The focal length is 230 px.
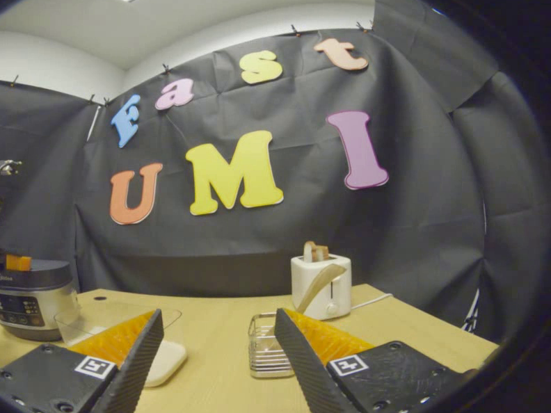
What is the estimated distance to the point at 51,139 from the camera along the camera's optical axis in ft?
2.427

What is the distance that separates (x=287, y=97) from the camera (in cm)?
83.2

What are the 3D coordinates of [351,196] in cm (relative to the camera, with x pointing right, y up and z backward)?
(25.0, 4.1, -71.8)

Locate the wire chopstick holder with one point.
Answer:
(267, 348)

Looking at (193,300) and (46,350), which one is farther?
(193,300)

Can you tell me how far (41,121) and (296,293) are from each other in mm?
1551

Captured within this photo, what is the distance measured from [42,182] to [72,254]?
0.492 metres

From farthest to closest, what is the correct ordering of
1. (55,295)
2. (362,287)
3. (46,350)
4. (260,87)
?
(260,87) > (362,287) > (55,295) > (46,350)

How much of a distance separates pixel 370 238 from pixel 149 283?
88.6 centimetres

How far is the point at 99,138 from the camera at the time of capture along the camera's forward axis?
1.031m

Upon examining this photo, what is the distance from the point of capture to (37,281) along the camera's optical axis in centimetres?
24.7

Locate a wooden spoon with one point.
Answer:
(318, 286)

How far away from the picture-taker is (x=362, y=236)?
0.707m

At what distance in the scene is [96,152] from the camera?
100.0 cm

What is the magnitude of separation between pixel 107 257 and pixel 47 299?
2.303 feet

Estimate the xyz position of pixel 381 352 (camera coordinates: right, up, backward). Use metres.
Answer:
(0.052, -0.066, -0.071)

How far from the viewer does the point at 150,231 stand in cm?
84.3

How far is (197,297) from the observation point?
749mm

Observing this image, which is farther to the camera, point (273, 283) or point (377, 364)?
point (273, 283)

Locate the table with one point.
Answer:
(217, 383)
